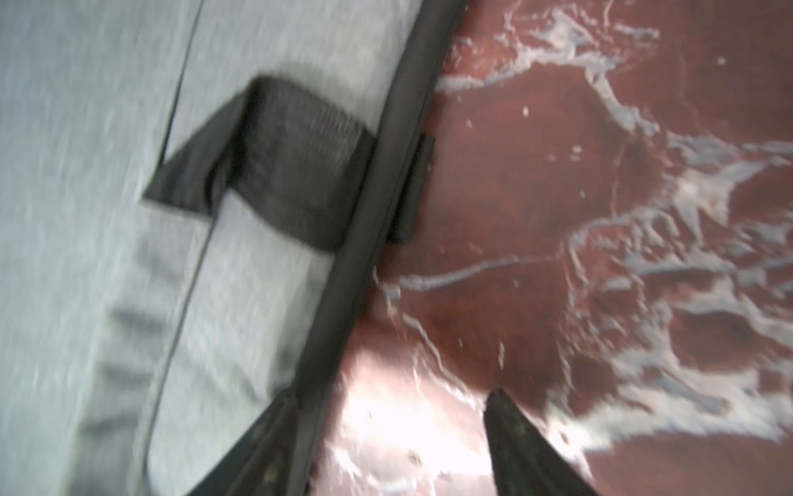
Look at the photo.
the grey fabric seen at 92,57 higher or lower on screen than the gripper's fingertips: higher
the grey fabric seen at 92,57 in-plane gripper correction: left: 11.2 centimeters, up: 10.0 centimeters
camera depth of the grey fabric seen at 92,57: 10.3 centimeters
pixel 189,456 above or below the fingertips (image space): below
